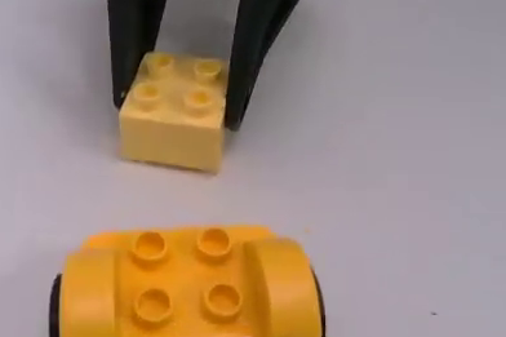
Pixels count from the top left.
Input: Would the block @ x=171, y=115 make it through a 2 centimetres-wide passage?
Output: No
Input: depth of the block @ x=171, y=115
Output: 15.8 centimetres
